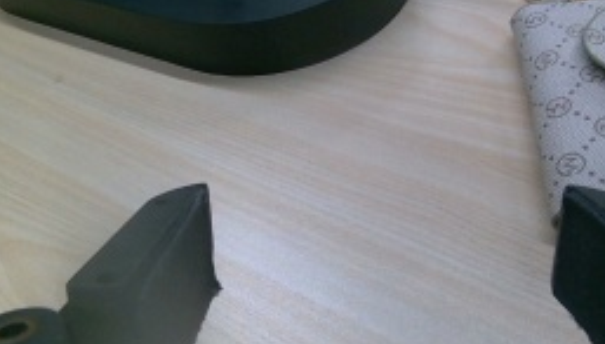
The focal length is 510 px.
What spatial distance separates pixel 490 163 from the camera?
18.4 centimetres

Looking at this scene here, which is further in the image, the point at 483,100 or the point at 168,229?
the point at 483,100

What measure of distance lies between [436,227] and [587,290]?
0.286 ft

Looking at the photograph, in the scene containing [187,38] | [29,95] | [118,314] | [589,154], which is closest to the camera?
[118,314]

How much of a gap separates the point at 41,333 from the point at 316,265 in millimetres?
116

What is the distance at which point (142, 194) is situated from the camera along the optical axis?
0.21 meters

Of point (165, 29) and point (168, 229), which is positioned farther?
point (165, 29)

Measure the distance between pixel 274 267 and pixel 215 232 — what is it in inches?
1.08

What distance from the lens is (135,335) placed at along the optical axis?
67 millimetres

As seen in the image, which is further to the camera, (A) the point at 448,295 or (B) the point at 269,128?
(B) the point at 269,128

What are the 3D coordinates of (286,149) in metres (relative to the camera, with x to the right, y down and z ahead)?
(-0.006, -0.009, 0.208)

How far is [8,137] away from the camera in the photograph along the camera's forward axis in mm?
249

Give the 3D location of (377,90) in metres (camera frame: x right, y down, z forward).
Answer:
(0.033, -0.035, 0.219)

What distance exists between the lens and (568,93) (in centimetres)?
17.1

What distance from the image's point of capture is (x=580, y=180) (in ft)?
0.50

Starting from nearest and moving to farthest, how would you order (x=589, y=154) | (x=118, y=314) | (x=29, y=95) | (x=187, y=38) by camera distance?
(x=118, y=314), (x=589, y=154), (x=187, y=38), (x=29, y=95)

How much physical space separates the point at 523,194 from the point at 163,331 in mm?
138

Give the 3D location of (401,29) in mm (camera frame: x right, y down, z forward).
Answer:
(47, -67, 241)

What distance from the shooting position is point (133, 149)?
0.742ft

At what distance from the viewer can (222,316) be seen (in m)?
0.17

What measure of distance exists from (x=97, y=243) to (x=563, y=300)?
16.3cm

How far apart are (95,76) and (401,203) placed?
17.3cm

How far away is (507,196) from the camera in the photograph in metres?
0.17
